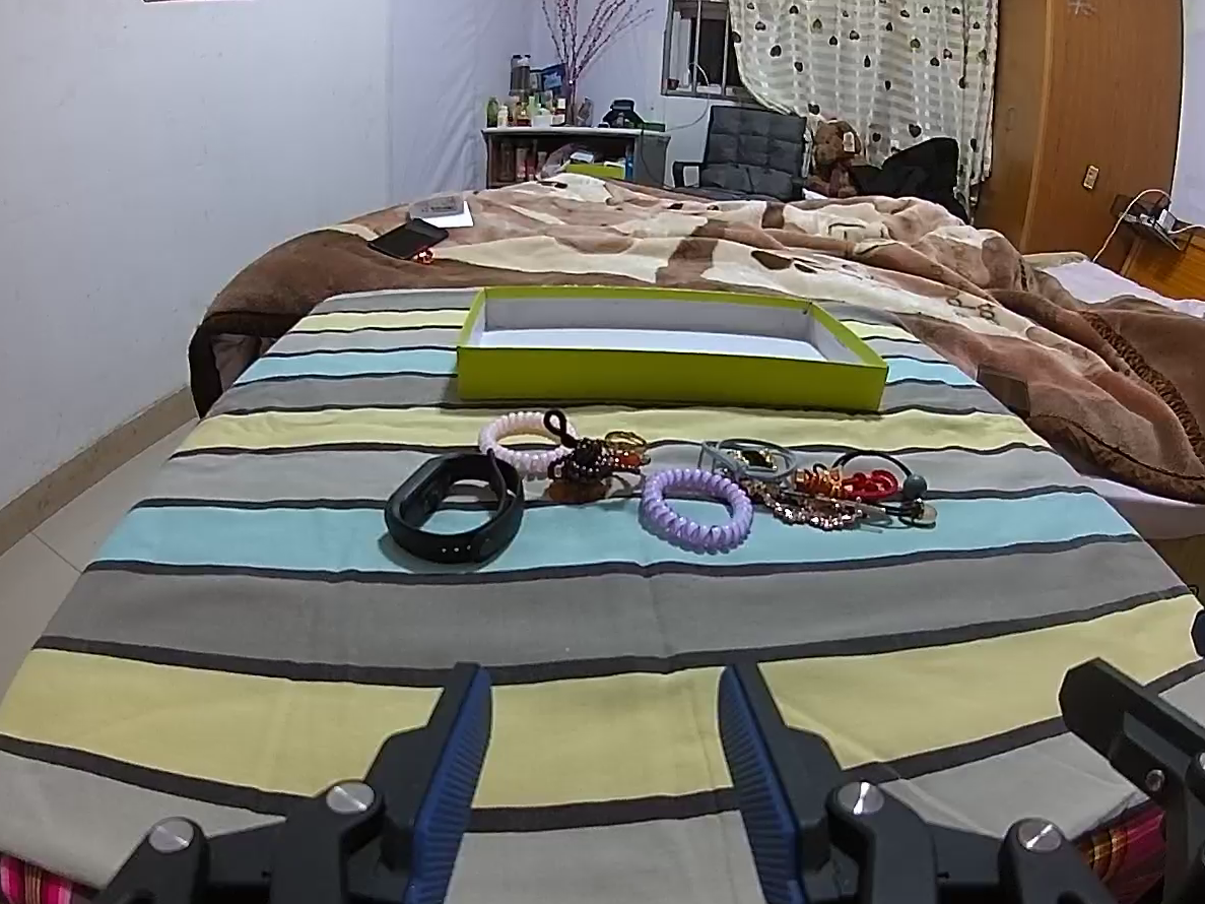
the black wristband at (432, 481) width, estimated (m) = 0.059
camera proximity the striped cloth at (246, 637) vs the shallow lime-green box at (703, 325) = striped cloth
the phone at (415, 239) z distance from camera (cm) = 96.6
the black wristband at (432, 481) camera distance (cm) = 27.3
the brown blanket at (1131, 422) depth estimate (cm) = 59.5
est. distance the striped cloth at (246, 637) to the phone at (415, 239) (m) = 0.945
